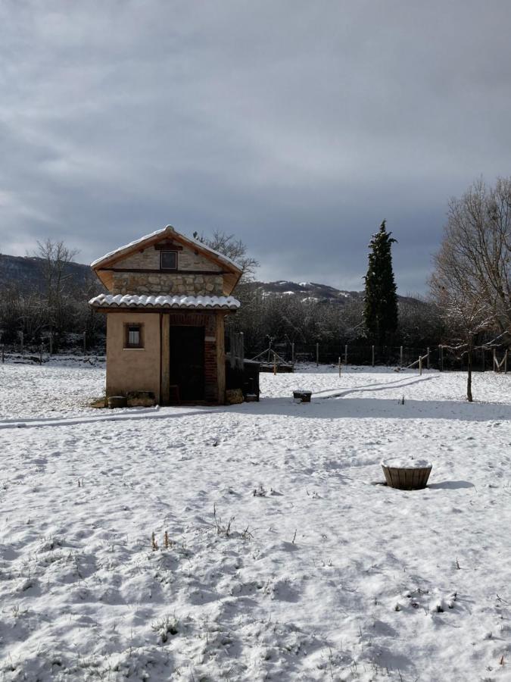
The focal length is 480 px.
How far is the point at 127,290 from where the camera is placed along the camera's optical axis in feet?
51.3

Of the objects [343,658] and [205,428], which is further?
[205,428]

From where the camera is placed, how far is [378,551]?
4609 millimetres

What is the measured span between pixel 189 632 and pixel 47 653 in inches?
35.2

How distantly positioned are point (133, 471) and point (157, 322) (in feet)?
28.1

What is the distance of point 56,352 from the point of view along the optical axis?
1438 inches

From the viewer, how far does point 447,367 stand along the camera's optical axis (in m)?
39.2

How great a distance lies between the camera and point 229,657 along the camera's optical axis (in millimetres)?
3047

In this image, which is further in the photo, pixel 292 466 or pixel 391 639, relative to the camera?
pixel 292 466

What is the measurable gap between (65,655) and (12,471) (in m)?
4.59

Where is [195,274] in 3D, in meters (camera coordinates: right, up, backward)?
(-1.99, 2.21, -15.99)

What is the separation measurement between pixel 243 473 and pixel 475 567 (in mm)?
3701

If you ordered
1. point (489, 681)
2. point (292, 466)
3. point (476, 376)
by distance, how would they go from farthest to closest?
point (476, 376) > point (292, 466) > point (489, 681)

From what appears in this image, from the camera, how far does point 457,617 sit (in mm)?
3547

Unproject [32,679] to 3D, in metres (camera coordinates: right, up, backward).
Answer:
(-1.30, -1.97, -2.79)

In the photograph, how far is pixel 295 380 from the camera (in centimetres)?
2709

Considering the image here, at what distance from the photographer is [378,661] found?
305 centimetres

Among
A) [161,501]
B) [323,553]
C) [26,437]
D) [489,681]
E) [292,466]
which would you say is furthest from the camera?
[26,437]

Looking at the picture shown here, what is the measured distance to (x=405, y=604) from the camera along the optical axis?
3674 mm

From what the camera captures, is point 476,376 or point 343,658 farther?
point 476,376

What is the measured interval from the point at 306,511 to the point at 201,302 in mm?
10059

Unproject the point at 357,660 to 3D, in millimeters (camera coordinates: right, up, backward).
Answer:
(648, -2023, -3041)

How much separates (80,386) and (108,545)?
17462mm
